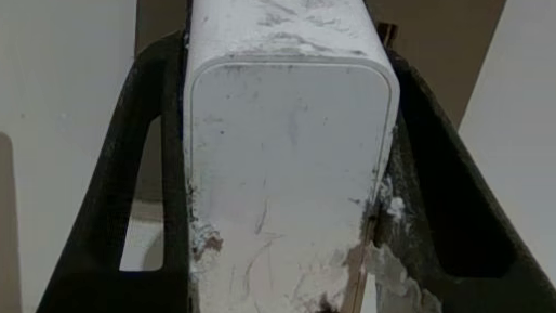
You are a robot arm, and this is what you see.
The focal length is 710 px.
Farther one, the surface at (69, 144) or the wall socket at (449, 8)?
The surface at (69, 144).

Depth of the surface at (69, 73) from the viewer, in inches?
7.9 in.

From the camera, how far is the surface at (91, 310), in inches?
3.0 in.

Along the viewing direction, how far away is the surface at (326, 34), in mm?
100 mm.

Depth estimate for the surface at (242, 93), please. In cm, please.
9.6 cm.

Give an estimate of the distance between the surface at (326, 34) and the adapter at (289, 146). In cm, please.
1.7 cm.

